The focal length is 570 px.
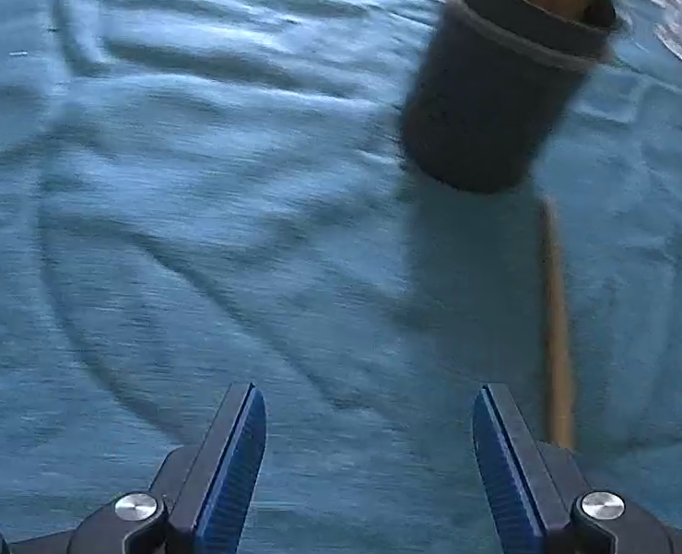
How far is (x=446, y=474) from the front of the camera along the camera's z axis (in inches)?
7.25

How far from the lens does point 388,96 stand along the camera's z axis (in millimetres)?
293

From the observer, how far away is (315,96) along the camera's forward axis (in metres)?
0.280

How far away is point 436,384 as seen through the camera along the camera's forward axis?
204 millimetres

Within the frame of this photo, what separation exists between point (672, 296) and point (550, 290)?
78 mm

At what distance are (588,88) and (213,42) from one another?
0.249 meters

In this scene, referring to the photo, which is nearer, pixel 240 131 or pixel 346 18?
pixel 240 131

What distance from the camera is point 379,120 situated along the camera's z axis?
27.9 centimetres

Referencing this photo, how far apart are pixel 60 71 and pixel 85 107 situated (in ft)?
0.117

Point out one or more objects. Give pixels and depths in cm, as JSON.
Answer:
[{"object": "blue cloth", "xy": [98, 189], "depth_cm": 21.9}, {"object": "holder", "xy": [499, 89], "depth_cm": 21.6}, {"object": "loose chopstick", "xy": [554, 336], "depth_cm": 22.6}]

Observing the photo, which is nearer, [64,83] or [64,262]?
[64,262]

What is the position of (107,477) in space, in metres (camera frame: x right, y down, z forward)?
(-0.073, 0.063, 0.159)

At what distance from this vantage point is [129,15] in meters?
0.291

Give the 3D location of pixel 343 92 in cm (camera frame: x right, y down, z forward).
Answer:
(0.1, -9.7, 28.7)

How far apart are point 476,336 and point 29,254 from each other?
178mm

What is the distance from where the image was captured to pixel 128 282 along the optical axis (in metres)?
0.199

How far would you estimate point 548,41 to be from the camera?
192 mm

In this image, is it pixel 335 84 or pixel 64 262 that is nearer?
pixel 64 262
